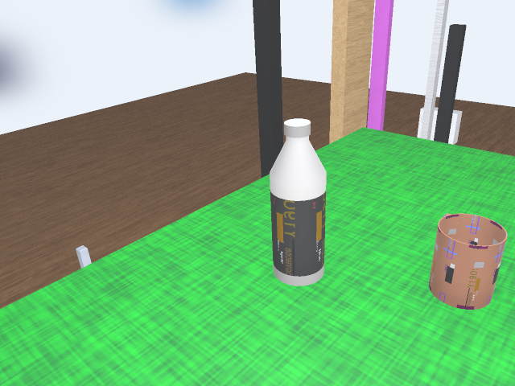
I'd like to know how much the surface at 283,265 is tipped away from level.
roughly 90°

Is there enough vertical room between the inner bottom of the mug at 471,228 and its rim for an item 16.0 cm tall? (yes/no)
no

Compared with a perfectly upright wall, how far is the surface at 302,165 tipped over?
roughly 27°

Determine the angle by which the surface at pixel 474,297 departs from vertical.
roughly 0°

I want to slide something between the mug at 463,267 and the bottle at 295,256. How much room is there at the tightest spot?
roughly 12.9 cm

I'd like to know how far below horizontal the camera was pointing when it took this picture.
roughly 26°

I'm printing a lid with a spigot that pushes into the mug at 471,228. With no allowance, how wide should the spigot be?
roughly 6.8 cm

